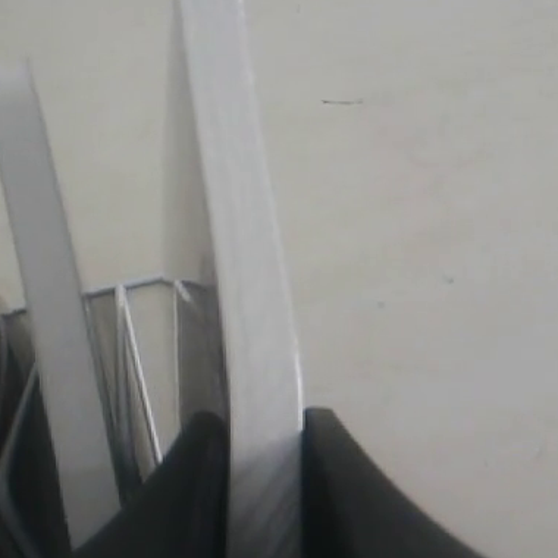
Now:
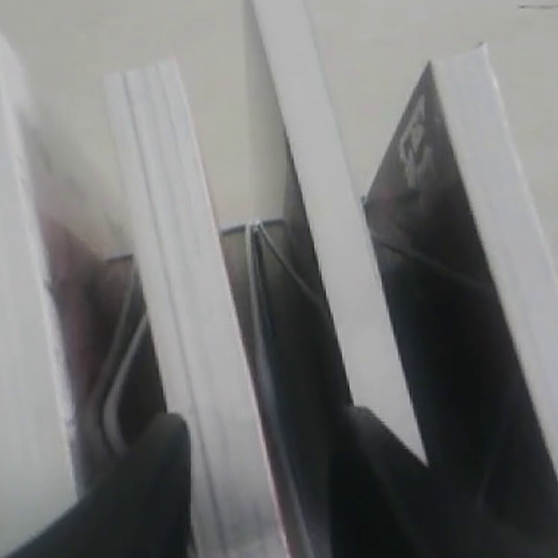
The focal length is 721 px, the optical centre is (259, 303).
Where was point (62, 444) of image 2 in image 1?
out of view
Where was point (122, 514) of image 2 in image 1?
on the gripper
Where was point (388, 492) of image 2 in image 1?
on the gripper
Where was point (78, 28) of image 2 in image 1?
out of view
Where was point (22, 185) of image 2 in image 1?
out of view
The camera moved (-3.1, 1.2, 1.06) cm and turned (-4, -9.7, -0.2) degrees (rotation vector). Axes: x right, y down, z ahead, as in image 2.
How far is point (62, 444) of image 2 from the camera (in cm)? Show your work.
Same point in image 1: out of view, so can't triangulate
Depth by eye ≈ 13.8 cm
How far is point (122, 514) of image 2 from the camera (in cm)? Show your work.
Same point in image 1: it moves with the camera, so can't triangulate
Depth by eye ≈ 8.2 cm
